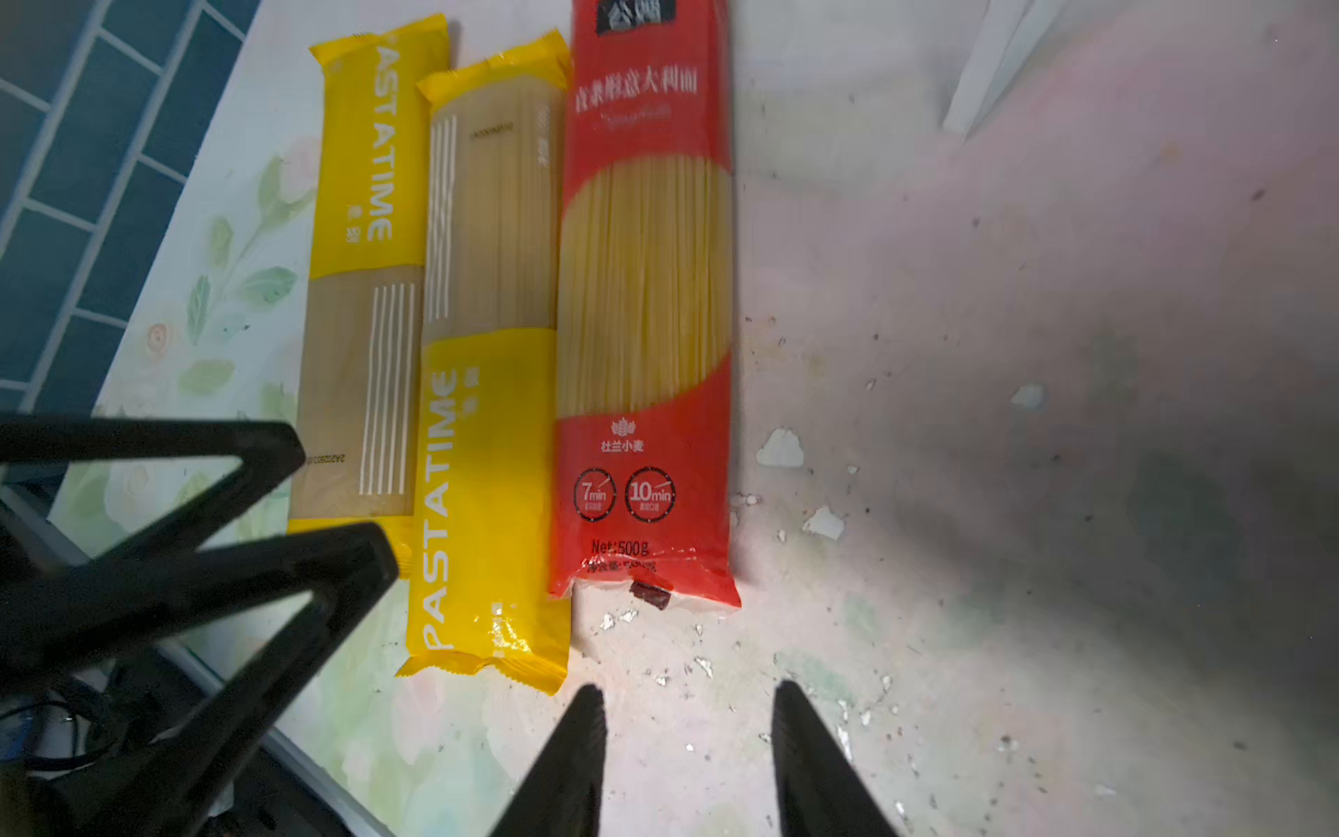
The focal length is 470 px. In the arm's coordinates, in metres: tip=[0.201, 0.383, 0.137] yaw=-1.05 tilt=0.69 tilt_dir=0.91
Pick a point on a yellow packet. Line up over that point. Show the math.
Yellow packet: pixel (485, 617)
Going straight down, the gripper lands at: (757, 605)
Offset right in the image ≈ -0.118 m
Offset up in the image ≈ -0.005 m
Image right, in the arm's axes = (cos(yaw), sin(yaw)) = (cos(-1.05), sin(-1.05)) = (0.498, -0.867)
Image up, in the arm's axes = (-sin(yaw), cos(yaw)) = (0.867, 0.498)
Move = offset right × image right + offset up × image up = -0.118 × (0.498, -0.867) + (-0.005) × (0.867, 0.498) = (-0.063, 0.100) m
Goal = tip + move = (0.201, 0.383) + (-0.063, 0.100) = (0.138, 0.483) m
Distance to move = √((-0.063)² + 0.100²) = 0.118 m
Lined up before the move (within 0.02 m)? 0.118 ≥ 0.02, so no
